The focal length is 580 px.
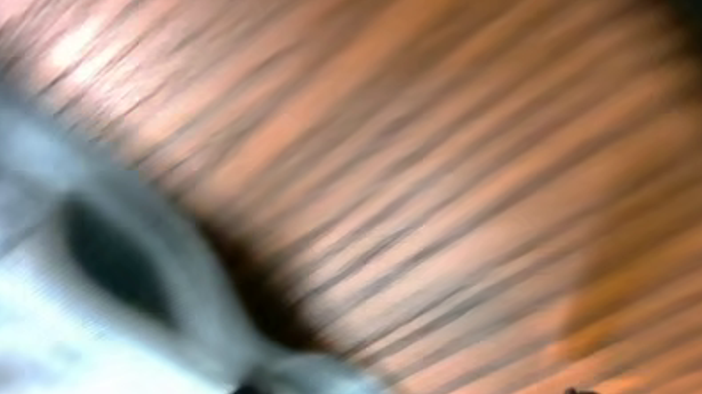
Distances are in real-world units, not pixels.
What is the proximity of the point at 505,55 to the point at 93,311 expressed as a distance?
0.080m

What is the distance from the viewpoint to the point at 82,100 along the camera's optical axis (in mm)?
77

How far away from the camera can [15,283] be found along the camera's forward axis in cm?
10.1

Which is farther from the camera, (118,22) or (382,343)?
(382,343)

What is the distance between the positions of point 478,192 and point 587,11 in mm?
27

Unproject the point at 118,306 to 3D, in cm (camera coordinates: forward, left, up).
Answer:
(10.1, 3.8, -1.8)

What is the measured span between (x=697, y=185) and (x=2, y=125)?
0.302ft

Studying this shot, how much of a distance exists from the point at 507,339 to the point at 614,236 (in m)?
0.027

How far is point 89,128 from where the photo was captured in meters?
0.079

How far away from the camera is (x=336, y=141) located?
0.076 metres

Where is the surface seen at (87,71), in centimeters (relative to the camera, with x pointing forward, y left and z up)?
(7.4, 3.2, 1.5)

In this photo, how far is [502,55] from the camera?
6.6 cm

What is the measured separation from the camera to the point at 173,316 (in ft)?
0.333

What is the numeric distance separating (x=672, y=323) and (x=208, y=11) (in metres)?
0.083

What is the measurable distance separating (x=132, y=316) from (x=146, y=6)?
0.185ft

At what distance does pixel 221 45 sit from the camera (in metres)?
0.070

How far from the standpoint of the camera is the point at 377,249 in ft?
0.283

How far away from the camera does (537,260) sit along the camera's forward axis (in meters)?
0.084

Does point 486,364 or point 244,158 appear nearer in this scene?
point 244,158

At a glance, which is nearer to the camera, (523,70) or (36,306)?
(523,70)

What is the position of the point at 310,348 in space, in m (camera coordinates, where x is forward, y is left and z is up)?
(0.101, 0.007, -0.026)
